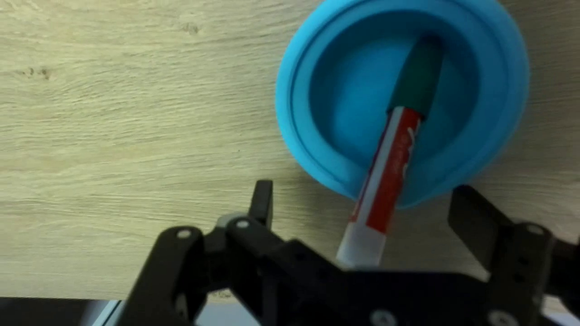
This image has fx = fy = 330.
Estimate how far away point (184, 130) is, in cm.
25.5
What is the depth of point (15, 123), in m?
0.274
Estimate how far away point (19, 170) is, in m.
0.302
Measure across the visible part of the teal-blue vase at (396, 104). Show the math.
True size ≈ 10.4 cm
Edges: (275, 104), (524, 104)
Apparent size = 524 - 275 = 249 px
